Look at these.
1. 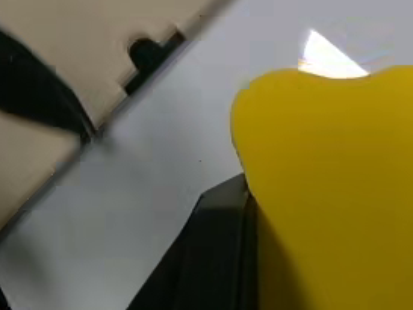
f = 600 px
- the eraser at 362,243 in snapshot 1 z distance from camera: 86 mm
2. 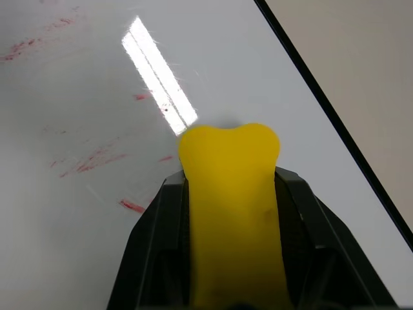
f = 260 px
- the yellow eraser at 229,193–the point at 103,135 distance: 59 mm
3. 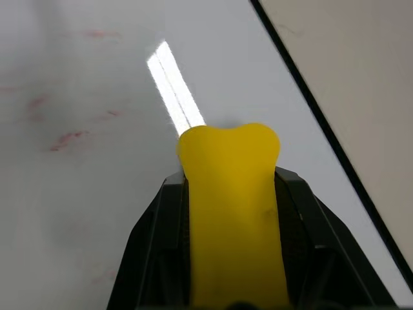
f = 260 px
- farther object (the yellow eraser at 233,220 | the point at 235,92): The point at 235,92
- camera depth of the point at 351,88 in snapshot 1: 92 mm
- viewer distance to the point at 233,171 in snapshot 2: 84 mm
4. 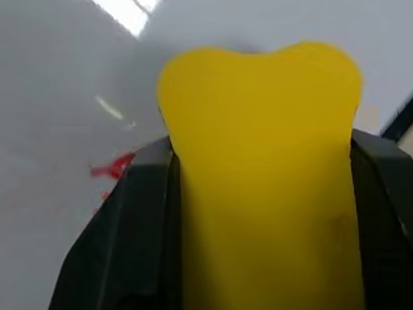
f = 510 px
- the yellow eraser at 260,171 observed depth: 85 mm
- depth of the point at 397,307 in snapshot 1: 83 mm
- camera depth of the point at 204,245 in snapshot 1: 78 mm
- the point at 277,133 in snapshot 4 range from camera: 88 mm
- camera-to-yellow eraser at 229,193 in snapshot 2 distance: 81 mm
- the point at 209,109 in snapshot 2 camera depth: 111 mm
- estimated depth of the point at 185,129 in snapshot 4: 88 mm
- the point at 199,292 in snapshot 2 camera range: 70 mm
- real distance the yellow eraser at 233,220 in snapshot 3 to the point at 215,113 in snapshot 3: 56 mm
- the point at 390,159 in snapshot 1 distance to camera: 88 mm
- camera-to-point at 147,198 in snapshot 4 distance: 76 mm
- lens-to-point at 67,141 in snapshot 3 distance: 107 mm
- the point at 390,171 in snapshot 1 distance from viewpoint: 88 mm
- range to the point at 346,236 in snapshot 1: 87 mm
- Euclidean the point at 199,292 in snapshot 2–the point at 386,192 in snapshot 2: 96 mm
